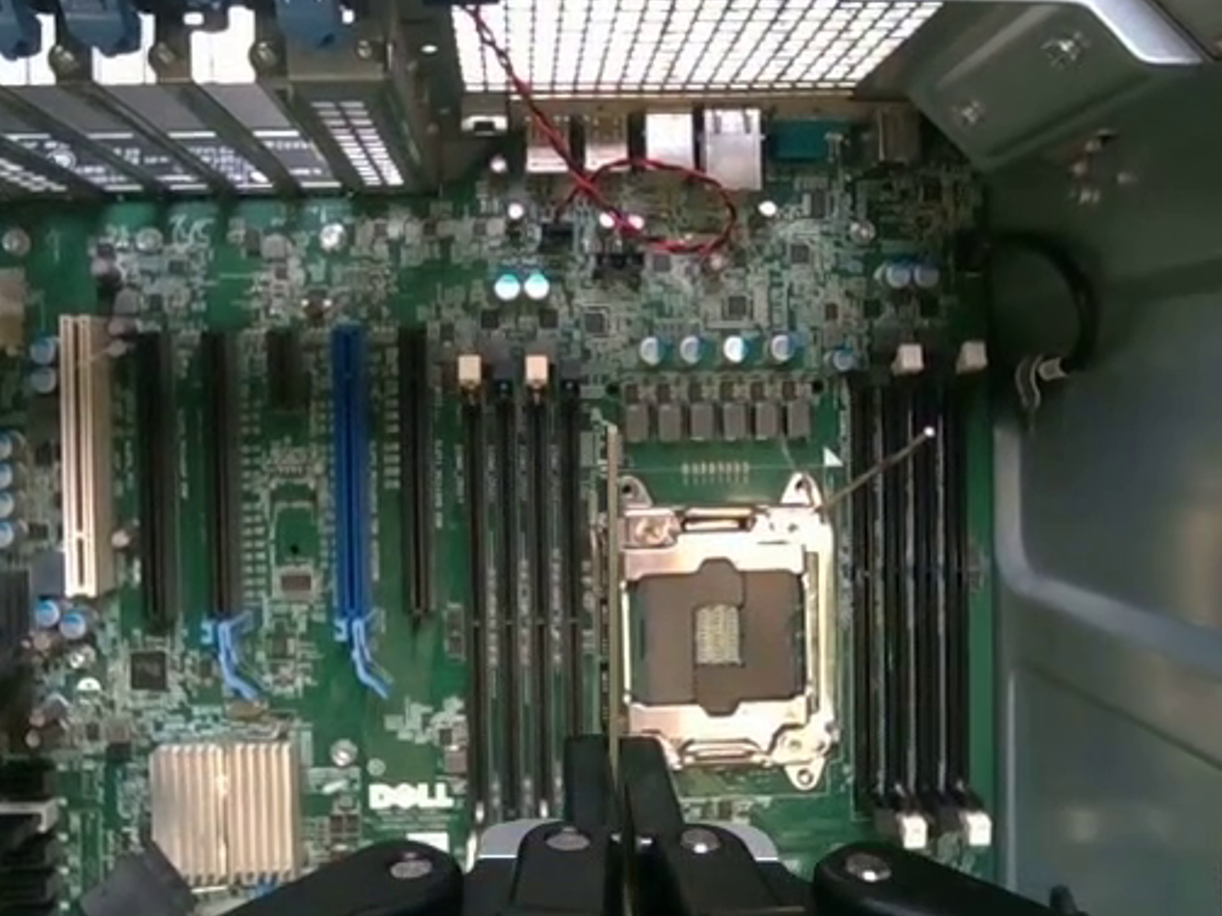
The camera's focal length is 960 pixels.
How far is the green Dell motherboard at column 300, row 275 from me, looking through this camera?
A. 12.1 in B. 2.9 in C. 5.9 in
A.
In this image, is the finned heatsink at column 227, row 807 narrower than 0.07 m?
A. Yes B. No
A.
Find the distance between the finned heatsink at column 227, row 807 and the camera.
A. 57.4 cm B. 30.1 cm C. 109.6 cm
B.
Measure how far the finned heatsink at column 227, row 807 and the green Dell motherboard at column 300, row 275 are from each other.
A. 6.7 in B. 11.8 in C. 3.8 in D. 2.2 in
A.
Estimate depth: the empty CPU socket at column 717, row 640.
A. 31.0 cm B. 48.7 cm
A.
